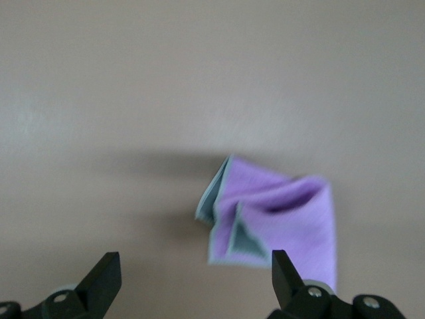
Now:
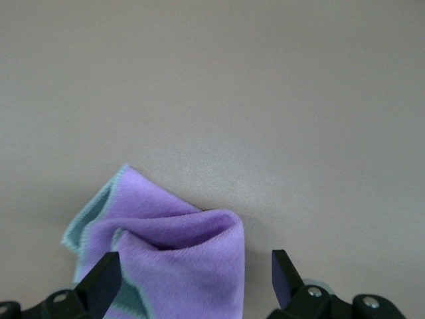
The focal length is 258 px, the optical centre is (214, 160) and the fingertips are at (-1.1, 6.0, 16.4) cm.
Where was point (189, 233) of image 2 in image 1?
[289, 197]
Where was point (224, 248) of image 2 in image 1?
[318, 206]
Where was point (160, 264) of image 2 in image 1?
[273, 223]
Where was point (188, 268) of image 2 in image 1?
[294, 223]
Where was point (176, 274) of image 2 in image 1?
[285, 229]
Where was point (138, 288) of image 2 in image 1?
[259, 240]
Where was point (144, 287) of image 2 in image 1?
[264, 239]
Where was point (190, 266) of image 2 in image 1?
[294, 221]
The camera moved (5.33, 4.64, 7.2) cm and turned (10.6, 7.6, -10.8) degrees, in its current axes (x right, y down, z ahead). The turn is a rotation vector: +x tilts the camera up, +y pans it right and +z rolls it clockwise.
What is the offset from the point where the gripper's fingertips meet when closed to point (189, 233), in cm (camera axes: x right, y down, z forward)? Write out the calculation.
Same point in image 1: (289, 197)
Lens distortion: small
Corrected for the turn = (289, 197) rotated by (-10.6, -7.6, 10.8) degrees = (243, 256)
Parallax in x = 243 - 189 = 54 px
Pixels from centre = 243 - 214 = 29 px
Depth = (focal length · move right - pixels from centre · move ahead) / parallax = (258 · 5.33 - 29 · 7.2) / 54 = (1375.14 - 208.8) / 54 = 1166.34 / 54 = 21.6 cm
Right of the camera = (x - centre x) · depth / focal length = (189 - 214) · 21.6 / 258 = -2.1 cm
Down from the camera = (y - centre y) · depth / focal length = (233 - 160) · 21.6 / 258 = 6.1 cm
Offset = (right, down, depth) - fingertips = (-2.1, 6.1, 21.6) - (-1.1, 6.0, 16.4) = (-1.0, 0.1, 5.2) cm
Between the fingers? no
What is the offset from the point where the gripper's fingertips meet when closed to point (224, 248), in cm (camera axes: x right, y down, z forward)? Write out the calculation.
Same point in image 1: (318, 206)
Lens distortion: small
Corrected for the turn = (318, 206) rotated by (-10.6, -7.6, 10.8) degrees = (270, 270)
Parallax in x = 270 - 224 = 46 px
Pixels from centre = 270 - 214 = 56 px
Depth = (focal length · move right - pixels from centre · move ahead) / parallax = (258 · 5.33 - 56 · 7.2) / 46 = (1375.14 - 403.2) / 46 = 971.94 / 46 = 21.1 cm
Right of the camera = (x - centre x) · depth / focal length = (224 - 214) · 21.1 / 258 = 0.8 cm
Down from the camera = (y - centre y) · depth / focal length = (248 - 160) · 21.1 / 258 = 7.2 cm
Offset = (right, down, depth) - fingertips = (0.8, 7.2, 21.1) - (-1.1, 6.0, 16.4) = (1.9, 1.2, 4.7) cm
Between the fingers? no
